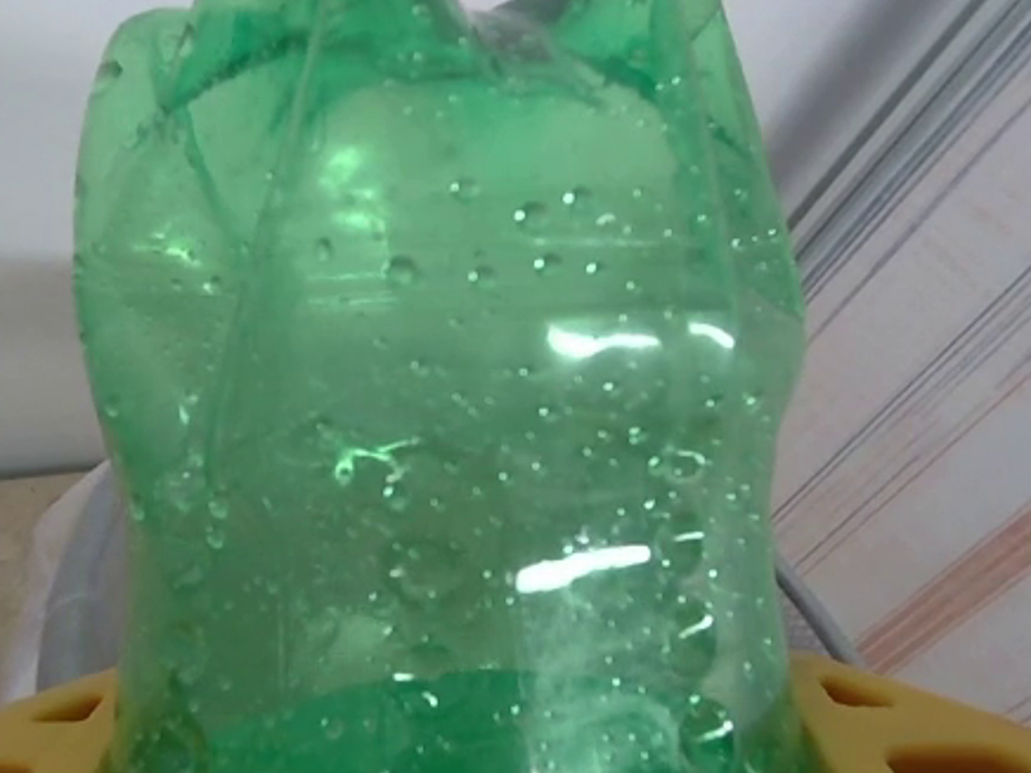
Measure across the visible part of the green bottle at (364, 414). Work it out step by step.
Real span ≈ 5.4 cm
Edges: (103, 421), (784, 404)
Span in pixels = √((784 − 103)² + (421 − 404)²) = 681 px
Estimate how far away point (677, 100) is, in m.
0.07
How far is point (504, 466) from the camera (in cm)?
6.6
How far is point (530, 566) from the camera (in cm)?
6.5
